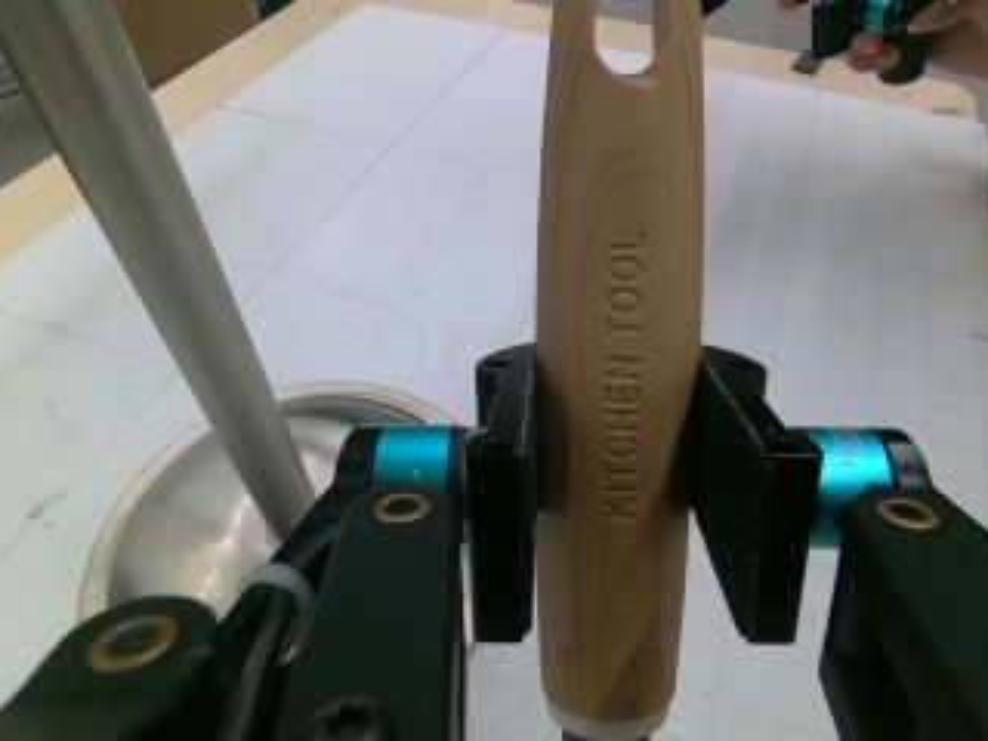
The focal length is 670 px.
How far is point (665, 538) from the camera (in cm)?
9.4
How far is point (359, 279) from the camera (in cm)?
34.2
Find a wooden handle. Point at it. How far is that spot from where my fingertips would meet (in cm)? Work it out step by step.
Where the fingertips would meet: pixel (607, 415), depth ≈ 11.4 cm
Wooden handle: pixel (619, 270), depth ≈ 8.9 cm
Ahead = object depth - fingertip depth = 8.9 - 11.4 = -2.5 cm
Right of the fingertips ≈ 0.0 cm
Down from the fingertips ≈ -2.1 cm
Straight-line distance = √(ahead² + right² + down²) = √((-2.5)² + 0.0² + (-2.1)²) = 3.3 cm
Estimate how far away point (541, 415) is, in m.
0.092
